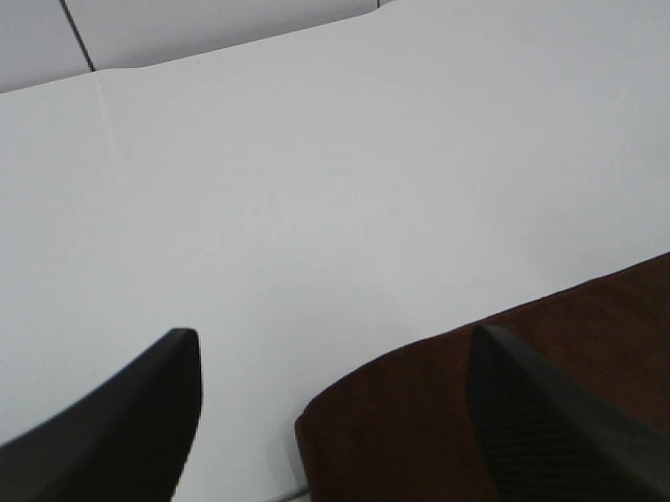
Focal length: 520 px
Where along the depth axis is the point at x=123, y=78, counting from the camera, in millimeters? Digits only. 650
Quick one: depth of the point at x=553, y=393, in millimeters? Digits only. 87
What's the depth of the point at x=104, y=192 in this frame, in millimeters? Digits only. 467
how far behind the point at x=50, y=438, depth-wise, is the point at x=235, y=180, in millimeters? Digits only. 389
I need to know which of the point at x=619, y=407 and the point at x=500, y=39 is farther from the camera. point at x=500, y=39
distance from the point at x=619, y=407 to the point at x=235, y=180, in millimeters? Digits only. 333
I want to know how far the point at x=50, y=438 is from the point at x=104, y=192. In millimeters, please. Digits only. 431
